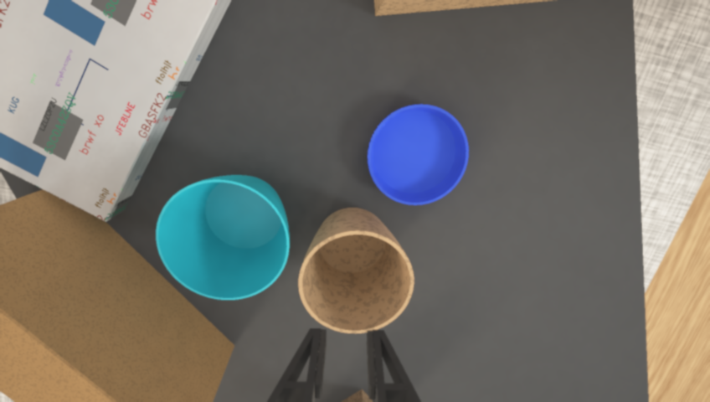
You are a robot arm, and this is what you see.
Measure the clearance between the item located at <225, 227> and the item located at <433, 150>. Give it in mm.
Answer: 57 millimeters
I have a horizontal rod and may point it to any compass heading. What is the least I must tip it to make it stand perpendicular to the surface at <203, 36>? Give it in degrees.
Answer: 0 degrees
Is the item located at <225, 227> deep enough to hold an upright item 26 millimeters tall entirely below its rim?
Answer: yes
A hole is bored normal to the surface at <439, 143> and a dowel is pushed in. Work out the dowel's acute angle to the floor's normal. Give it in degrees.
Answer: 0 degrees
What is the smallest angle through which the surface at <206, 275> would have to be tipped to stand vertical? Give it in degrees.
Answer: 10 degrees
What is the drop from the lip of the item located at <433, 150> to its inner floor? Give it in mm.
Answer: 12 millimeters
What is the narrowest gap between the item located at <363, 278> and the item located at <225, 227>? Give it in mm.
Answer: 9 millimeters
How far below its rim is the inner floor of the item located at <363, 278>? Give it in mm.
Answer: 55 millimeters
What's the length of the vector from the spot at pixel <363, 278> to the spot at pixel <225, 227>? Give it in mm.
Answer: 98 millimeters
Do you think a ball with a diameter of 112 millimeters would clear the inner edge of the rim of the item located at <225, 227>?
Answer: no
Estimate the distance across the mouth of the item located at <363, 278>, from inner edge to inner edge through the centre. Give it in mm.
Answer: 59 millimeters
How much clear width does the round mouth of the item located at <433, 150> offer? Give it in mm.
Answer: 59 millimeters
